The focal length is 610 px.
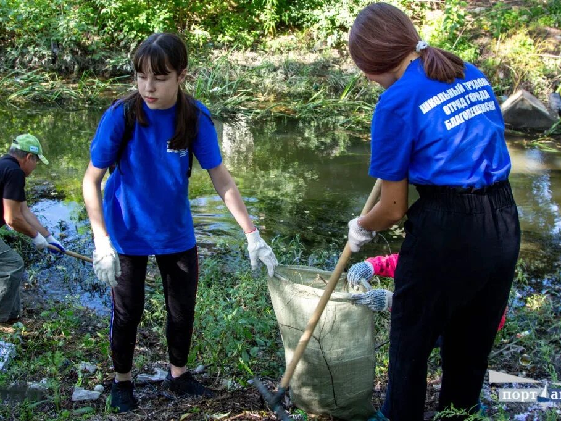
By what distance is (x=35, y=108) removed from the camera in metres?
9.78

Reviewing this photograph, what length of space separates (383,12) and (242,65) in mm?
9385

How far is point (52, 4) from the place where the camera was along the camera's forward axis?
1187 cm

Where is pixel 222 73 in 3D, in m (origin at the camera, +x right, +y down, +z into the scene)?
(-1.00, -2.35, 10.45)

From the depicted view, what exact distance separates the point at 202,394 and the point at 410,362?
113cm

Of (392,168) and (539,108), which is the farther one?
(539,108)

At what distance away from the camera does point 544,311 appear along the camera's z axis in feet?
12.9

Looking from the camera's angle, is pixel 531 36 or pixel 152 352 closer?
pixel 152 352

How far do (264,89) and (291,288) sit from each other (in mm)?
8203

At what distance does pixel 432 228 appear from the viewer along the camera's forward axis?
6.85 feet

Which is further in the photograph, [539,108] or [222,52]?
[222,52]

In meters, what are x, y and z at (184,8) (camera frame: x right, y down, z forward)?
(-2.00, -4.21, 12.65)

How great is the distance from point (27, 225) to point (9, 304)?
0.50 meters

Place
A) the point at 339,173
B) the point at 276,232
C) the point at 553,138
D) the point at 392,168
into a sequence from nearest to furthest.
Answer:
the point at 392,168 < the point at 276,232 < the point at 339,173 < the point at 553,138

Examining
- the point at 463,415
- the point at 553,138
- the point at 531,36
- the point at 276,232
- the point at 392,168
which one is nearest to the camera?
the point at 392,168

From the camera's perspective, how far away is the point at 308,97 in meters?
10.3

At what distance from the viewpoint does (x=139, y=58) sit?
2422 millimetres

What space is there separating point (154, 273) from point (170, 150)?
7.05 ft

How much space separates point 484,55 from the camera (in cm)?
1054

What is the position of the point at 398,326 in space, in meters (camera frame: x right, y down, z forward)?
(0.44, 0.44, 2.27)

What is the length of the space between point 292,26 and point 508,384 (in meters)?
10.9

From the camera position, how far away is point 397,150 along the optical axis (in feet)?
6.61

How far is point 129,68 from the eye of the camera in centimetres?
1148
